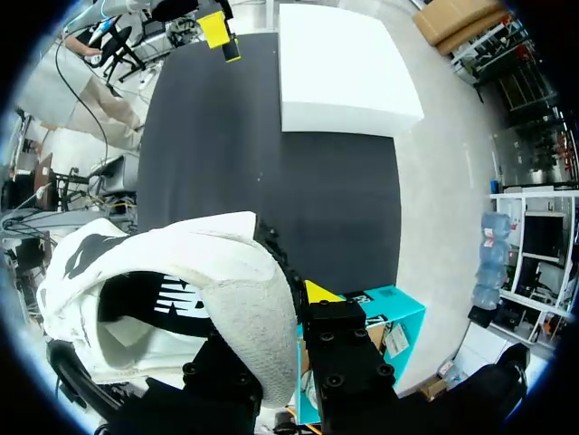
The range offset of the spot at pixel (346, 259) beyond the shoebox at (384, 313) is 121 mm.
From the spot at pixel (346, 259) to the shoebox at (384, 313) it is 163 mm.
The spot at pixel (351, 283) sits 445 mm from the camera.
